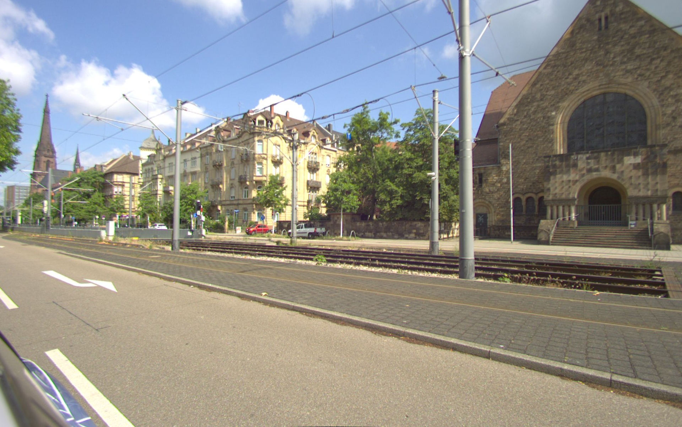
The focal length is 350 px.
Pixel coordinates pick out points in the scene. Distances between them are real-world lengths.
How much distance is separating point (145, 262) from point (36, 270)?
2.95 m

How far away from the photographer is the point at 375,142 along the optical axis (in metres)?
33.7

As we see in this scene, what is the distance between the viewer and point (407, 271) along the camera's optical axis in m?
10.7

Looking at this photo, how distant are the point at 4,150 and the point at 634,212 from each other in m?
68.3

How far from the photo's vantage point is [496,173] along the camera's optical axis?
1347 inches

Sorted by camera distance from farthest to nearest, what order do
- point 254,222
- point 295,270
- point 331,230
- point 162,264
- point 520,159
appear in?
point 254,222 > point 331,230 > point 520,159 > point 162,264 > point 295,270

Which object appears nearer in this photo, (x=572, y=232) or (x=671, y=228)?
(x=671, y=228)

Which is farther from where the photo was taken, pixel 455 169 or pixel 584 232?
pixel 455 169

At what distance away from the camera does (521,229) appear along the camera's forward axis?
32.5 metres

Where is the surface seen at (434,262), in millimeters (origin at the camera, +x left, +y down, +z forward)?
(-3823, 1885, 13773)

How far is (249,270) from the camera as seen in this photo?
10.1m

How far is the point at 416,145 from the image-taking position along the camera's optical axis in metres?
35.7

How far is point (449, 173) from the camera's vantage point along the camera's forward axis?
31.3 metres

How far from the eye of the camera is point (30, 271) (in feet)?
34.9

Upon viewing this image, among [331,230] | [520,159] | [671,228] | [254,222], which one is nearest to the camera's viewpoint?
[671,228]

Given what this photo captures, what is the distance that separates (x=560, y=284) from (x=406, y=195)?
25.0 metres

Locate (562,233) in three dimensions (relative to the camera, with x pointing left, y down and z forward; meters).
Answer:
(-17.01, 1.56, 26.57)

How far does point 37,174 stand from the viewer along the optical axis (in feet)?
123

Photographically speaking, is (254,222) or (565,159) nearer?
(565,159)

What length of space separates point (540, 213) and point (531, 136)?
22.2ft

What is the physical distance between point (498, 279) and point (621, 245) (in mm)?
20265

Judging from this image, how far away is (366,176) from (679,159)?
26.9m

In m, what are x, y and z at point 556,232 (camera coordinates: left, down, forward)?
(-16.80, 1.48, 26.98)
